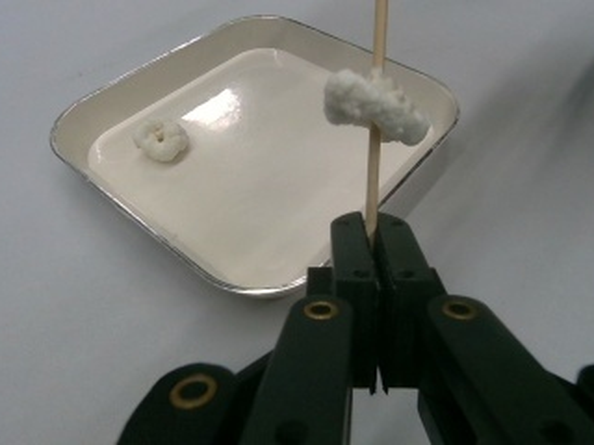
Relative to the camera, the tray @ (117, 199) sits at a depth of 6.3 in.
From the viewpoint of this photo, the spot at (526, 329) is 5.5 in away.
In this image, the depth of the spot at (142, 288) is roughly 6.2 in.
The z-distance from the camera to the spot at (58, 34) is 10.9 in.
